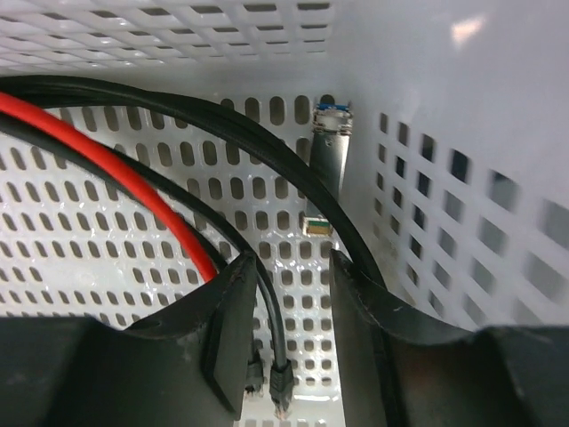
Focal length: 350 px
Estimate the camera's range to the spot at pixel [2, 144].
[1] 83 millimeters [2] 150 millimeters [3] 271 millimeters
[2]
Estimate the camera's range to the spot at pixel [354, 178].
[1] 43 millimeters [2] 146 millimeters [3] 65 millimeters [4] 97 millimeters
[2]
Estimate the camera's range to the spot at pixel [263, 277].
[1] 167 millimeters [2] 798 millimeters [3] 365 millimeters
[1]
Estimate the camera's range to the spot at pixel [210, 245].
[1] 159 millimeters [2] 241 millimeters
[1]
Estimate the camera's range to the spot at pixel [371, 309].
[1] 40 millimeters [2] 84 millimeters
[2]
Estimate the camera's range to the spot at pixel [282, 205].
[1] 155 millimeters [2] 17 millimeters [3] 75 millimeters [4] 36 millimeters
[1]
